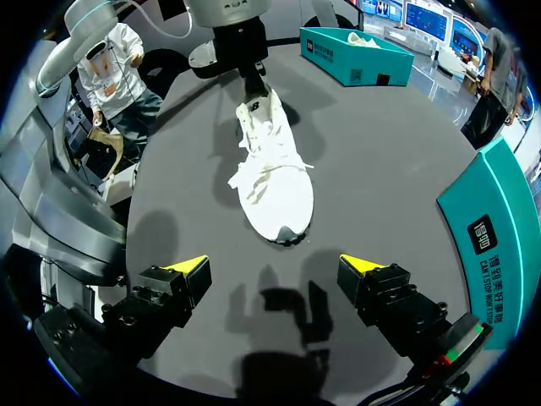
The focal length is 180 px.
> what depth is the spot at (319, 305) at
0.196 meters, roughly.
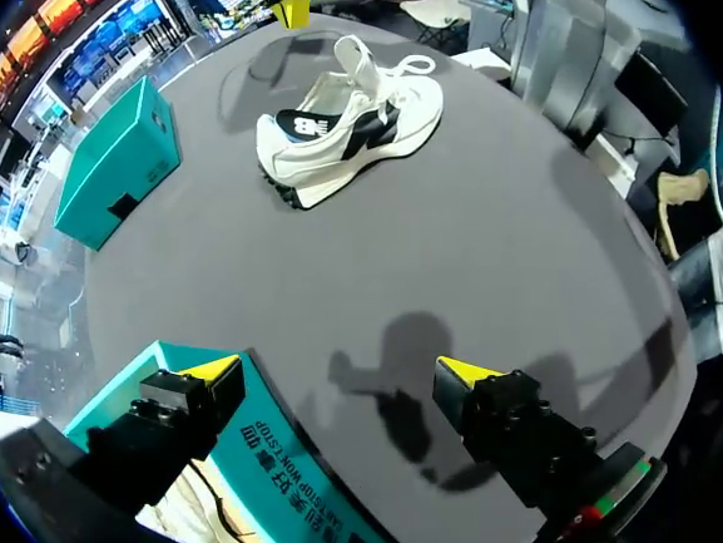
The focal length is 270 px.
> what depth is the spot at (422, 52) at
0.433 meters, roughly.
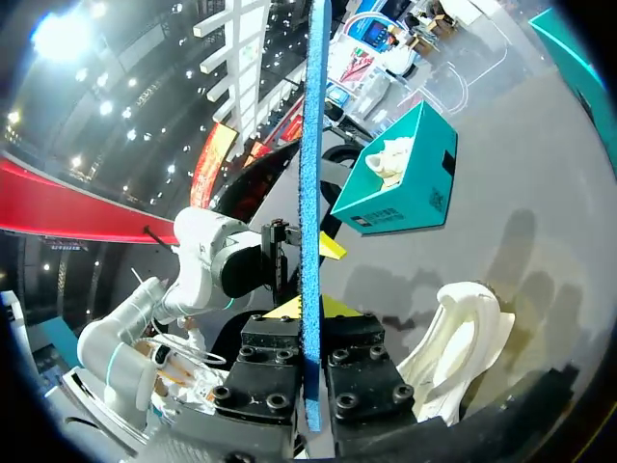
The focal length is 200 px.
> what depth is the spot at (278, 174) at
2.678 meters, roughly.
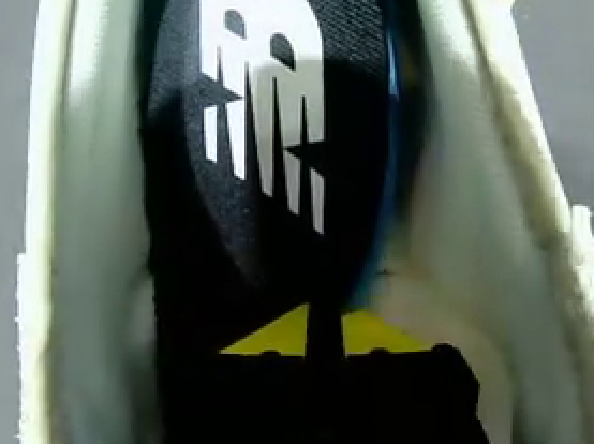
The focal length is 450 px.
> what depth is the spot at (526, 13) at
0.134 meters, roughly.
